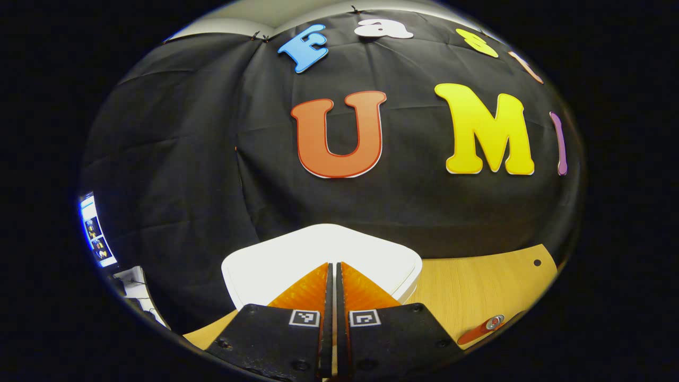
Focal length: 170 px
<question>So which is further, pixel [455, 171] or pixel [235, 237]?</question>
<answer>pixel [235, 237]</answer>
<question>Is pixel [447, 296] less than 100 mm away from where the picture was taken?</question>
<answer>no</answer>
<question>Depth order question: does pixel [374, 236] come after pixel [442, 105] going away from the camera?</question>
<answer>yes</answer>
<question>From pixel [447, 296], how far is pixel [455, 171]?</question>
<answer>379 mm</answer>
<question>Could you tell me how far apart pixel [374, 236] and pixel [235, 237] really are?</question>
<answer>554 mm</answer>
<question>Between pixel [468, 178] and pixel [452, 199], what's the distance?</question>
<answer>79 mm</answer>
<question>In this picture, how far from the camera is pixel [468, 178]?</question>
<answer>346 mm</answer>
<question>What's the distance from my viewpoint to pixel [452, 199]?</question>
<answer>381 mm</answer>
